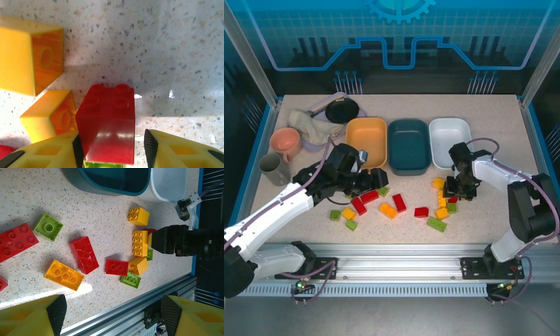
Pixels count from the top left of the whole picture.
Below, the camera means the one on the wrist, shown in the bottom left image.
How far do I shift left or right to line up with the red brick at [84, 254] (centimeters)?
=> The sideways correction needed to align the end effector with the red brick at [84, 254] is 5.3 cm left.
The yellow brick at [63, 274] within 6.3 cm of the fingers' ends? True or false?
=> False
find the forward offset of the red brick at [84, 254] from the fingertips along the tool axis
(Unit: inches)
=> The axial distance from the jaws to the red brick at [84, 254] is 5.8 in.
